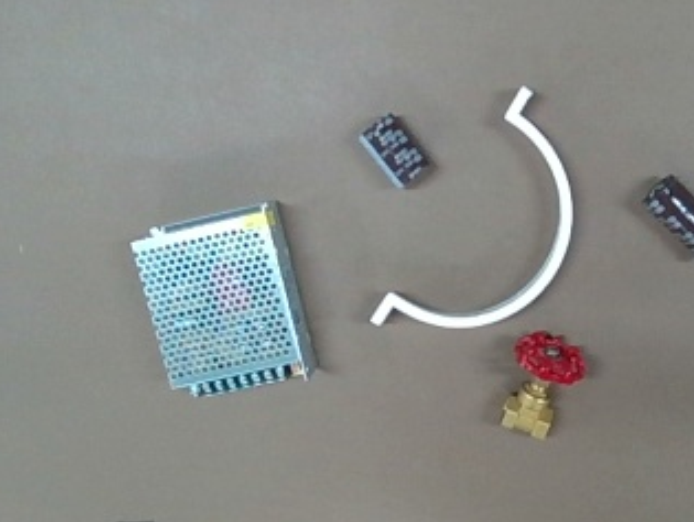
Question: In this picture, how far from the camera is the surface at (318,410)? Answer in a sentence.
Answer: Along the camera's viewing axis, the surface at (318,410) is 661 mm out.

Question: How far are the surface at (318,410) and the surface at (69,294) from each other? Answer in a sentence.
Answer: Measured point to point, the surface at (318,410) and the surface at (69,294) are 209 mm apart.

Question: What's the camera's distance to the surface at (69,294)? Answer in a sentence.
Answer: Relative to the camera, the surface at (69,294) sits at a depth of 681 mm.

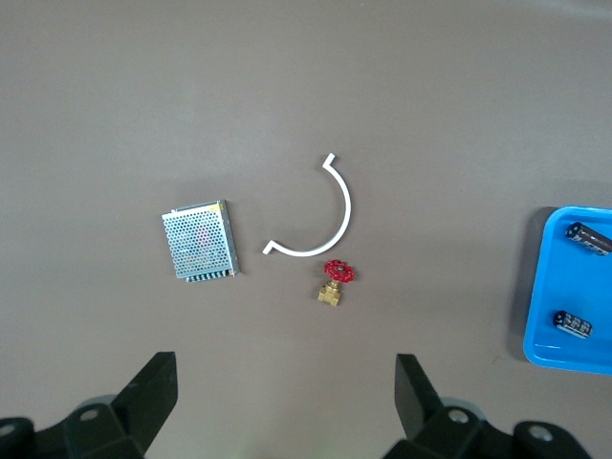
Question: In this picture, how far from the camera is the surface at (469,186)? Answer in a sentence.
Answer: Along the camera's viewing axis, the surface at (469,186) is 604 mm out.

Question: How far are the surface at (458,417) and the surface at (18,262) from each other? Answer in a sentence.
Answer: Measured point to point, the surface at (458,417) and the surface at (18,262) are 823 mm apart.

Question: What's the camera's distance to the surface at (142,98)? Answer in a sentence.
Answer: Relative to the camera, the surface at (142,98) sits at a depth of 626 mm.

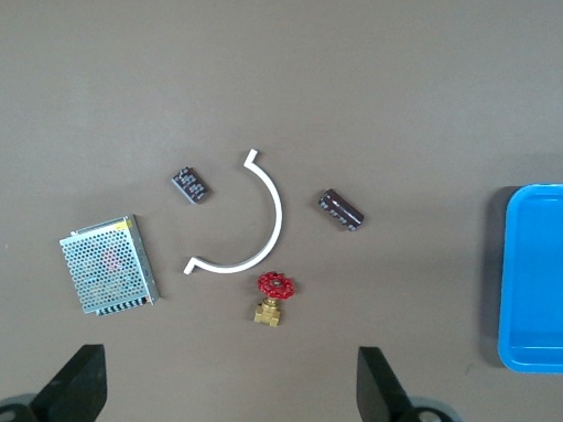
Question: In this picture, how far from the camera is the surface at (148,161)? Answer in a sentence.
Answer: Along the camera's viewing axis, the surface at (148,161) is 602 mm out.

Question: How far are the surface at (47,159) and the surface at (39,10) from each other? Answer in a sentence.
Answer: Measured point to point, the surface at (47,159) and the surface at (39,10) are 208 mm apart.

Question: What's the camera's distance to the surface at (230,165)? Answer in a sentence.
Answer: Relative to the camera, the surface at (230,165) sits at a depth of 605 mm.

